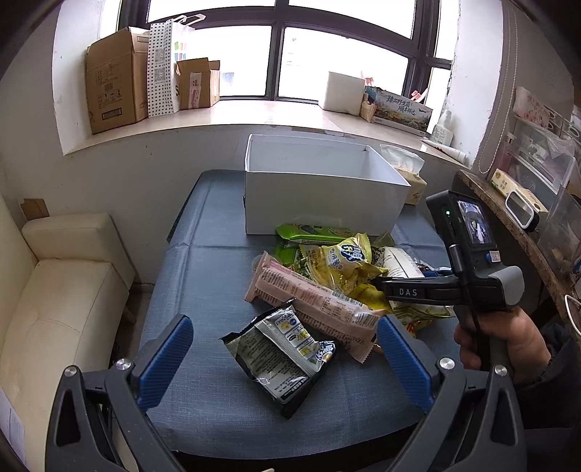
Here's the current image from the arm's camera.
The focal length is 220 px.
<question>Checking: how far is the blue tablecloth seen at [218, 276] from my camera right now?</question>
<answer>0.317 meters.</answer>
<question>Which is closer to where the photo was taken from, point [315, 353] or the yellow packet seen at [345, 261]?</question>
<answer>Point [315, 353].</answer>
<question>Could you estimate how much farther the empty white box seen at [320, 196] is from the camera than the pink packet seen at [312, 298]?</question>
<answer>0.089 meters.</answer>
<question>Which is nearer to the camera, would you say: point [376, 397] or point [178, 414]?</question>
<answer>Point [178, 414].</answer>
<question>What distance separates point [438, 188] from the camera?</question>
<answer>0.650 meters.</answer>
<question>Estimate the distance from the camera to point [174, 108].</question>
<answer>0.622 meters.</answer>
